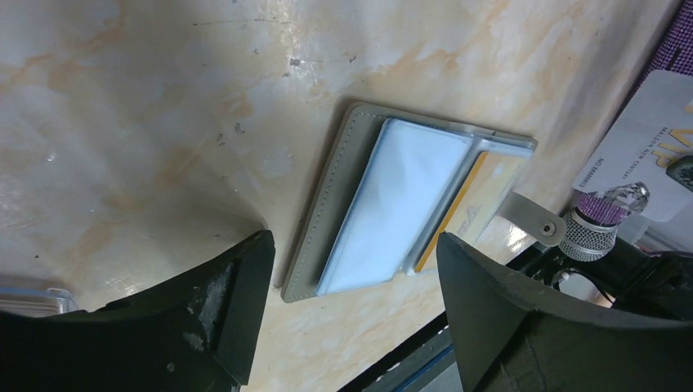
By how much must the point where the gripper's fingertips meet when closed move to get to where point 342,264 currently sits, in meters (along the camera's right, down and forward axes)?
(-0.005, 0.014, 0.023)

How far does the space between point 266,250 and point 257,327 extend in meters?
0.03

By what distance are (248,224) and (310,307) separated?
0.08m

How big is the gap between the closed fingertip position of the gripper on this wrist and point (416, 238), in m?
0.06

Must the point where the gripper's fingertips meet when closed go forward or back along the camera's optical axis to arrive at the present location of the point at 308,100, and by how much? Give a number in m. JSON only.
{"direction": "back", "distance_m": 0.024}

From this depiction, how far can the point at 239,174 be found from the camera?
12.7cm

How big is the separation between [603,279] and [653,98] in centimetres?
29.7

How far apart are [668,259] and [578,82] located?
284mm

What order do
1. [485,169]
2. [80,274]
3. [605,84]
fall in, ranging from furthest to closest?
[605,84] > [485,169] > [80,274]

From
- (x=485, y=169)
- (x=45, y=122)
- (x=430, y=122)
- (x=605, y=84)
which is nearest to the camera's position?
(x=45, y=122)

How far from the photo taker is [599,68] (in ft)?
0.75

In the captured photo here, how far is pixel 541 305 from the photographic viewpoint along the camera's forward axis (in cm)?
7.4

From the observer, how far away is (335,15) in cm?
11.2

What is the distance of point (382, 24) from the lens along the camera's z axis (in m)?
0.12

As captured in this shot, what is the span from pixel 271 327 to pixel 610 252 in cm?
39.9

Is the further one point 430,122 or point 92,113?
point 430,122

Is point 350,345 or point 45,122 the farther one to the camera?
point 350,345

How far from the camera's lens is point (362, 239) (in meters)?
0.17

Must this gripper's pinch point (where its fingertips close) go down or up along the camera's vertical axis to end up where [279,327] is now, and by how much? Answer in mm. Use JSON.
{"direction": "down", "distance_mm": 55}

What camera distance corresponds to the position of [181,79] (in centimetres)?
9.9

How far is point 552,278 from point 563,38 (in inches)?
12.93

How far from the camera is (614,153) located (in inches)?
8.23

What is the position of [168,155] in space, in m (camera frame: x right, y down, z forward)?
(-0.057, -0.013, 0.109)

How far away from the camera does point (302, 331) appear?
0.21 metres

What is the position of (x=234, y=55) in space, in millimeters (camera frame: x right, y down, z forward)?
(-34, -41, 103)

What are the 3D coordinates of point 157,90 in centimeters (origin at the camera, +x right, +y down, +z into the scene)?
(-5.4, -2.9, 9.7)

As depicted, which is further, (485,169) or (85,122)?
(485,169)
